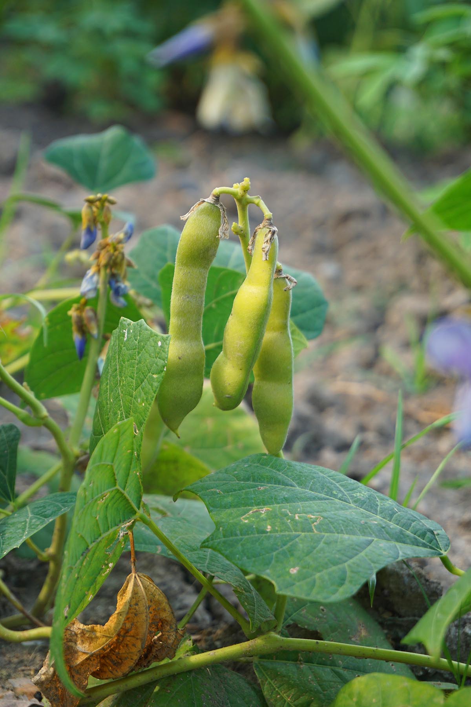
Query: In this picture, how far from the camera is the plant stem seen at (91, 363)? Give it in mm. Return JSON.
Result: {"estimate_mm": 430}
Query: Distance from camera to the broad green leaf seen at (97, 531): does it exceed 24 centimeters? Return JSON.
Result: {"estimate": true}
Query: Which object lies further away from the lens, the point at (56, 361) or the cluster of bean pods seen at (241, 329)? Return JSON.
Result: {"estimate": "point at (56, 361)"}
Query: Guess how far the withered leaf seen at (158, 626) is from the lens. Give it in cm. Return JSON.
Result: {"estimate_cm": 37.9}
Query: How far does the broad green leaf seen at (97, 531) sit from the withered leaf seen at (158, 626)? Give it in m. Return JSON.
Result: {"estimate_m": 0.059}
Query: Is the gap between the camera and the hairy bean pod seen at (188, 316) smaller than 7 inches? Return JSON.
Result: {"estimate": false}
